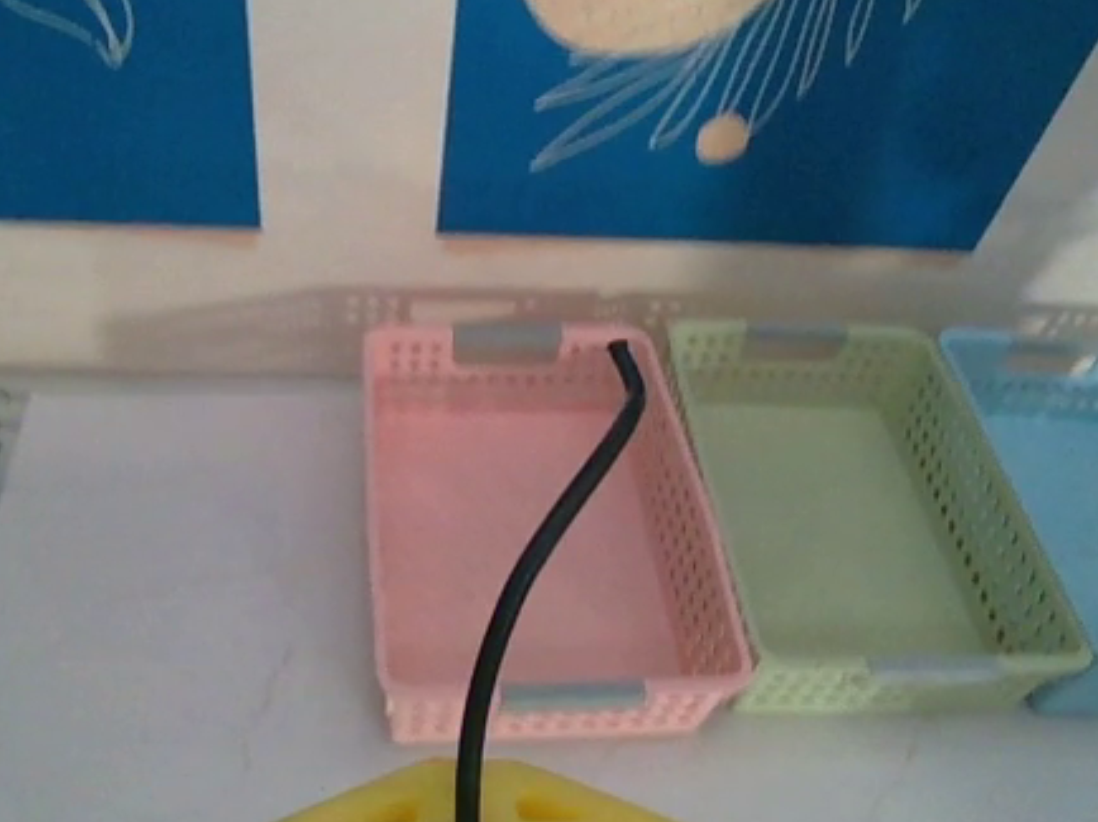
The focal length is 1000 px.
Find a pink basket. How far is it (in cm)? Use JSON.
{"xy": [487, 416], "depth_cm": 76.8}
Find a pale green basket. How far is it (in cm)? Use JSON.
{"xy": [896, 582], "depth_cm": 70.0}
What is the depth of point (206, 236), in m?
0.701
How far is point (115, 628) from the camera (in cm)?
62.5
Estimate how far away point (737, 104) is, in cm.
65.2
